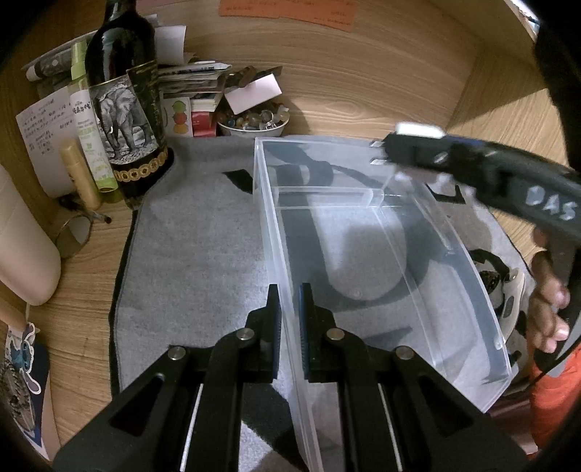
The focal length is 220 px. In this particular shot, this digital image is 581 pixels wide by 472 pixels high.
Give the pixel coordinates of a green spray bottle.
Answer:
(87, 123)

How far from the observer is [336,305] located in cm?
18.3

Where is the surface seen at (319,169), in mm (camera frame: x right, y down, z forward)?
(29, -67, 220)

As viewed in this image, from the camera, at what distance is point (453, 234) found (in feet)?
0.51

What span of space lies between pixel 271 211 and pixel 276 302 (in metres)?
0.06

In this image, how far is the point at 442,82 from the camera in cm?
31.6

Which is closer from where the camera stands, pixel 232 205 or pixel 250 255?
pixel 250 255

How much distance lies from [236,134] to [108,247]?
0.701ft

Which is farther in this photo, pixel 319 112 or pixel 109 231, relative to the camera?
pixel 319 112

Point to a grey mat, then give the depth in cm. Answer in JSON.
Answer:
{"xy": [196, 254], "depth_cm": 19.0}

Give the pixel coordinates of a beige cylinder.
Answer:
(22, 247)

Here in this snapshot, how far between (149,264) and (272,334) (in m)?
0.16

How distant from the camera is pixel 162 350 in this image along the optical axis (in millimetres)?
133

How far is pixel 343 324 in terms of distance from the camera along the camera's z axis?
0.569 ft

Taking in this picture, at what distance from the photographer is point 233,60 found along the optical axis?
0.852 ft

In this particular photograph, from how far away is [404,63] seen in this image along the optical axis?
289mm

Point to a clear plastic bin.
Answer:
(472,261)

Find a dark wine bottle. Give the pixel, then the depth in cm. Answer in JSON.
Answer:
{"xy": [127, 109], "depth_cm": 12.8}

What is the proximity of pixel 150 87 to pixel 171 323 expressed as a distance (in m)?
0.20

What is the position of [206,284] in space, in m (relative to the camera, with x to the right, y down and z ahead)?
(-0.071, 0.042, 0.175)

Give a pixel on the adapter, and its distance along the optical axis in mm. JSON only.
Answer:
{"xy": [417, 130], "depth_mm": 108}

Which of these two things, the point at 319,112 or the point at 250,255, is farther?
the point at 319,112

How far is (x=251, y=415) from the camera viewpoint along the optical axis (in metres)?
0.12
